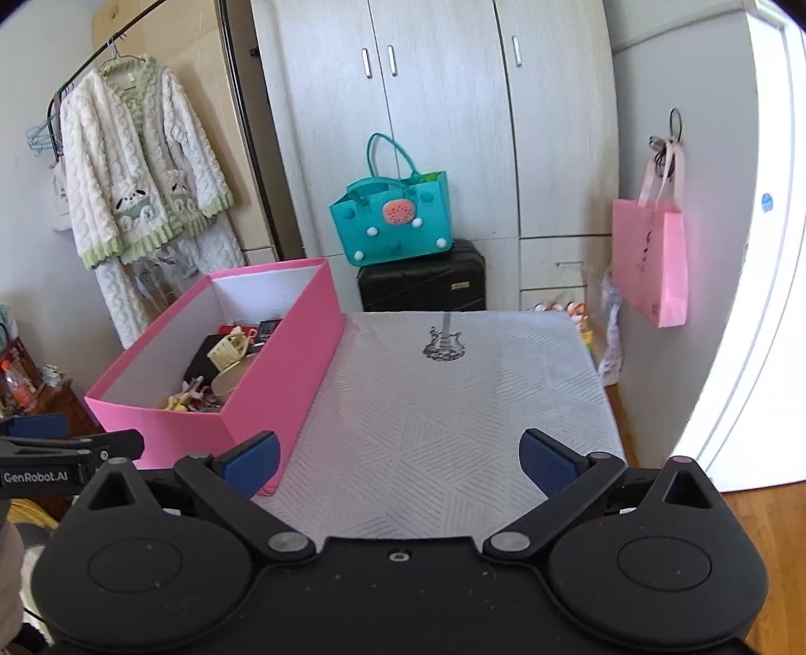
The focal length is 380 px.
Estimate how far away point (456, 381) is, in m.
0.41
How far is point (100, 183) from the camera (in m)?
0.71
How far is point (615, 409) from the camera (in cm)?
112.5
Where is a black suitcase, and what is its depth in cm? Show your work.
Pixel: (423, 282)
Endpoints: (357, 276), (485, 275)
Apparent size = √((485 - 357)² + (276 - 275)²) = 128 px
True size ≈ 35.6 cm
Depth = focal length · true size / apparent size = 380 · 35.6 / 128 = 105.7 cm
